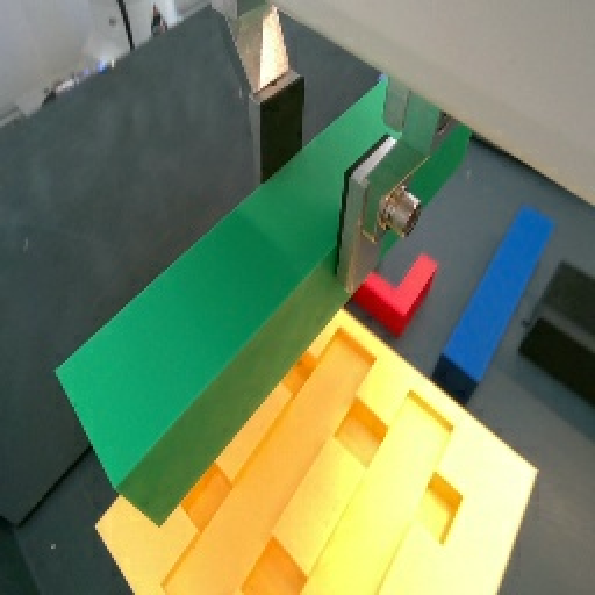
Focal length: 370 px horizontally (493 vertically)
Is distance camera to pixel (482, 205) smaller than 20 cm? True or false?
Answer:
false
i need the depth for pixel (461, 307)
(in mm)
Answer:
402 mm
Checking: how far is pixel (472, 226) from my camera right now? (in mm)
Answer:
458 mm
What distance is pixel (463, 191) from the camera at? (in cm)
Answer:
48.9 cm
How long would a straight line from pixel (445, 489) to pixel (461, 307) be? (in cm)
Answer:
17.9 cm
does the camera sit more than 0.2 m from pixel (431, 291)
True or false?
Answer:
true
